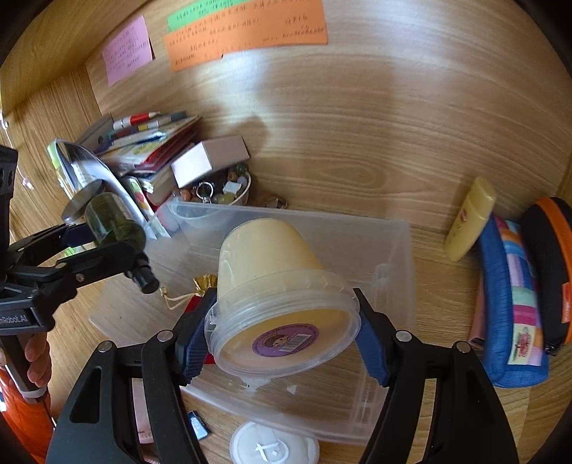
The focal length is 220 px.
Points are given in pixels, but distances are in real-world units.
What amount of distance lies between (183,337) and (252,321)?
0.101 feet

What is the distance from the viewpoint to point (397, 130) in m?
0.18

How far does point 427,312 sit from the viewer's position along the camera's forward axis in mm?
179

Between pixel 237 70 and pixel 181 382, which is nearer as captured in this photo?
pixel 181 382

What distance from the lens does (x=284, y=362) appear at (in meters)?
0.10

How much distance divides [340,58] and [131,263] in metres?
0.24

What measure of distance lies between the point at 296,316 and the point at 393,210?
0.24 metres

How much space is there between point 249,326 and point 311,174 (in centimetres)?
23.2

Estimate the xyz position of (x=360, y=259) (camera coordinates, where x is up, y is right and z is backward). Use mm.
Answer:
(-22, 76, -204)

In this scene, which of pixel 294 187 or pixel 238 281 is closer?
pixel 238 281

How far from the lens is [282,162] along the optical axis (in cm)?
27.1

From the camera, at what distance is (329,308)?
7.1cm

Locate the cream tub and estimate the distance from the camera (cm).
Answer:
(275, 281), 7.4 cm

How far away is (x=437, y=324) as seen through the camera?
16.8 centimetres

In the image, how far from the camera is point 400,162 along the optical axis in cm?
20.8

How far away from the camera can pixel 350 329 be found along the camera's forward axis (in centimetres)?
8.7

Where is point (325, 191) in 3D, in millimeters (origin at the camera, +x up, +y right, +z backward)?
(60, 55, -277)

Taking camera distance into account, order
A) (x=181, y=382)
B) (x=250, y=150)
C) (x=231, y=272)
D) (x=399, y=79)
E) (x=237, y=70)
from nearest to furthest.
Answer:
(x=181, y=382)
(x=231, y=272)
(x=399, y=79)
(x=237, y=70)
(x=250, y=150)
